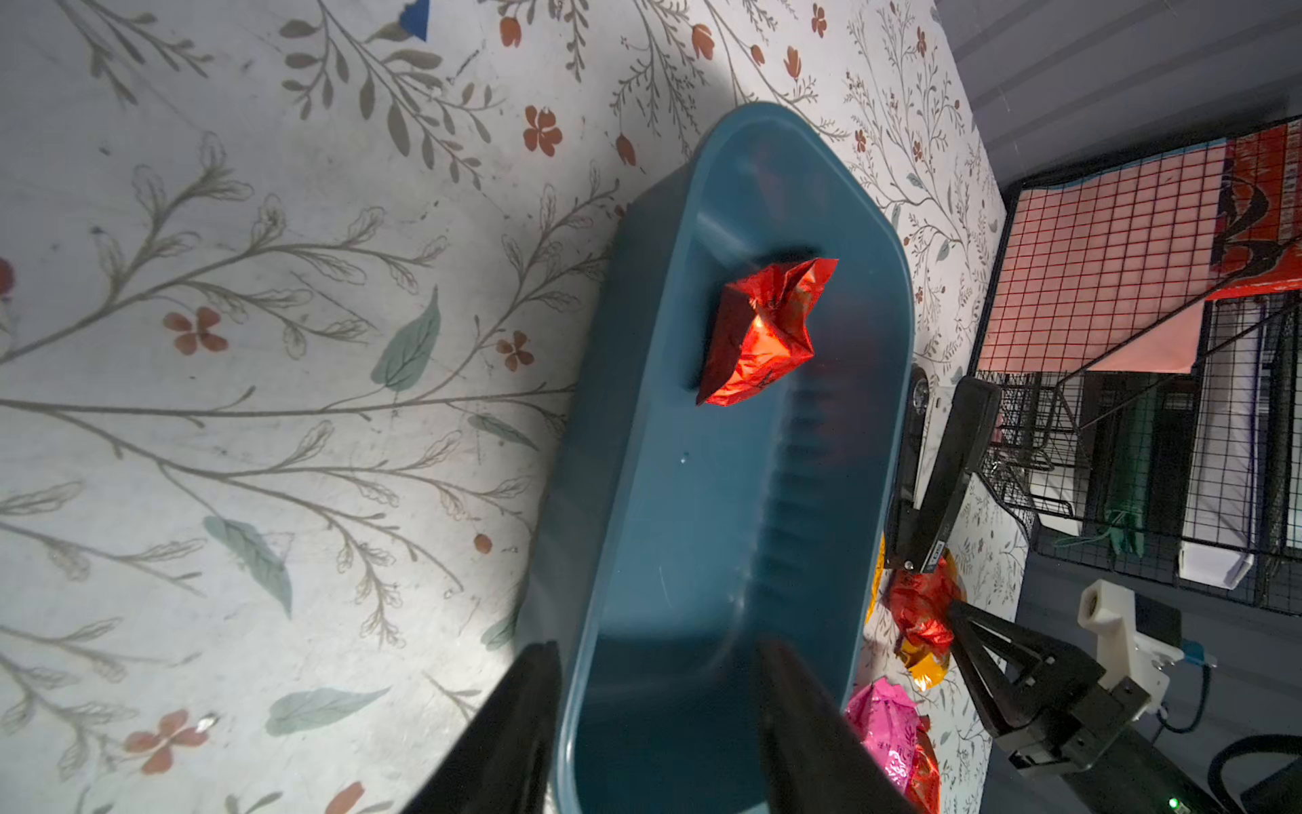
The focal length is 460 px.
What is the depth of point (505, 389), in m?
0.173
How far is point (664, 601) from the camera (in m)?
0.225
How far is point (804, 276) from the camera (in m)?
0.223
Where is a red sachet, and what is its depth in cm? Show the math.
Location: (761, 346)
Edge pixels: (748, 398), (783, 263)
Apparent size = sqrt((783 - 748)**2 + (398 - 263)**2) = 139 px
Real size ~ 6.5 cm
Depth = focal length * real size / apparent size = 460 * 6.5 / 139 = 21.5 cm
